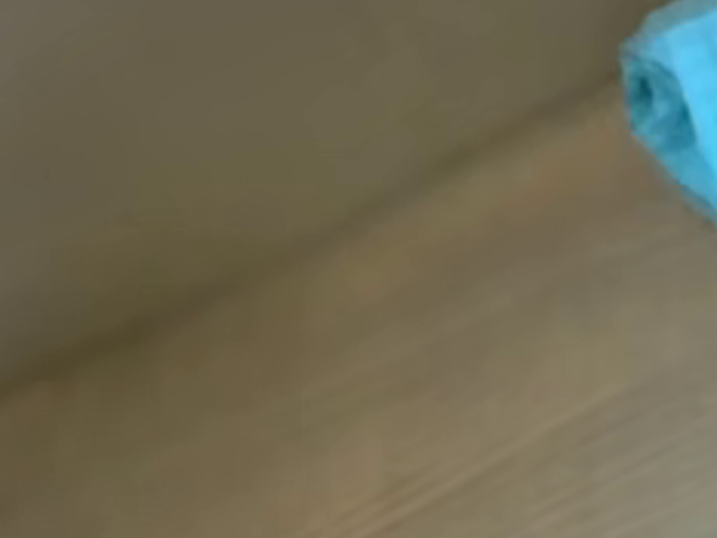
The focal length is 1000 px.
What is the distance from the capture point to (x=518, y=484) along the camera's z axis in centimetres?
55.8

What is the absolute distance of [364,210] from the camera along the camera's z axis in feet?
2.62

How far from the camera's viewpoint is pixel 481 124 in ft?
2.42

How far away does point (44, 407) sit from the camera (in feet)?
2.91

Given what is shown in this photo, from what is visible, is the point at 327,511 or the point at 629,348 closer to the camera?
the point at 629,348

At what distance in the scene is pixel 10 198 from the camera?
757 millimetres

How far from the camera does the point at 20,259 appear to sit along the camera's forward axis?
0.81m

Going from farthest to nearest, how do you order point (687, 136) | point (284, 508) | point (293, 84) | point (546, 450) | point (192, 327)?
point (192, 327) → point (293, 84) → point (284, 508) → point (687, 136) → point (546, 450)

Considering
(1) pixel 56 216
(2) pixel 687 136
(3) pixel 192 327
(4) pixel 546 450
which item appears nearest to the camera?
(4) pixel 546 450

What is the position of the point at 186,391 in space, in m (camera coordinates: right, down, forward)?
(-0.127, 0.095, 0.788)

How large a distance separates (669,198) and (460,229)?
160 millimetres

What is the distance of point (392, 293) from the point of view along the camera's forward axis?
0.72 meters

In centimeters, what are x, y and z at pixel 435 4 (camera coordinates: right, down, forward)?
(5.2, -17.0, 65.6)

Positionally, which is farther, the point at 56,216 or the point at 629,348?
the point at 56,216

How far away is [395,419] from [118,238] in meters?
0.28

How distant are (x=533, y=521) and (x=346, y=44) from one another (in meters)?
0.33

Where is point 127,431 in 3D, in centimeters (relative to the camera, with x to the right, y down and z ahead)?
(-17.3, 12.7, 79.9)

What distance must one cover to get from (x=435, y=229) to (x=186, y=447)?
0.790 ft

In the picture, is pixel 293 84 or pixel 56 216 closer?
pixel 293 84

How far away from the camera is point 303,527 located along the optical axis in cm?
63.3

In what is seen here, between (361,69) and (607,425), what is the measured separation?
0.981 ft

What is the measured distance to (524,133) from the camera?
74.4cm

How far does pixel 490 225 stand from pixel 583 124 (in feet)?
0.34
